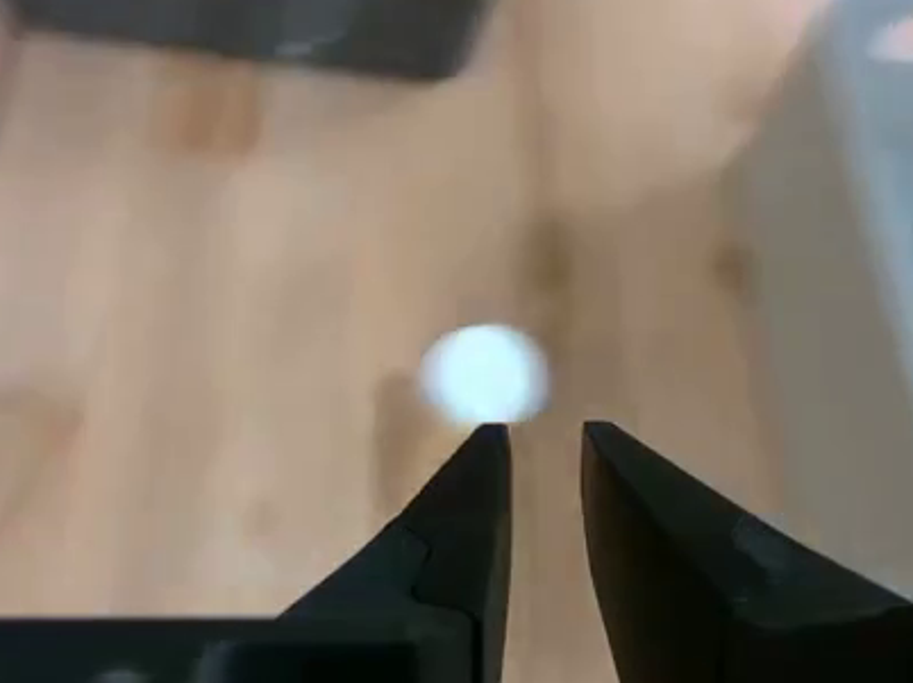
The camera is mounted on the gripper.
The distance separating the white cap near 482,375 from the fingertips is 7.1 centimetres.
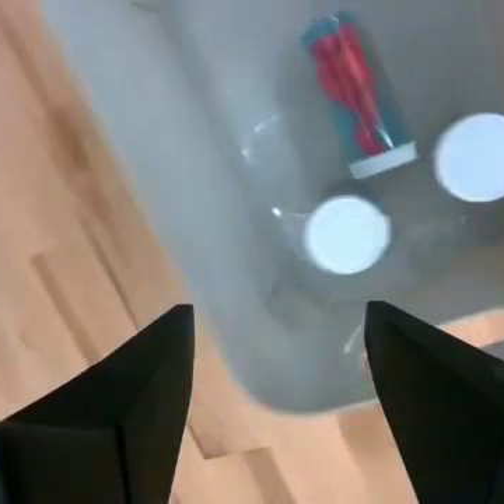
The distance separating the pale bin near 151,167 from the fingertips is 8.2 centimetres.
